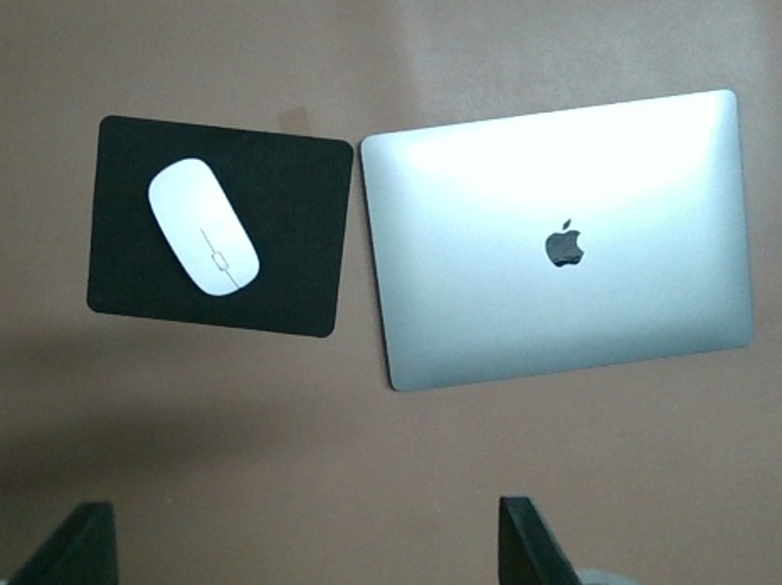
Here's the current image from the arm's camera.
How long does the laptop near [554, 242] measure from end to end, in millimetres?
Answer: 299 millimetres
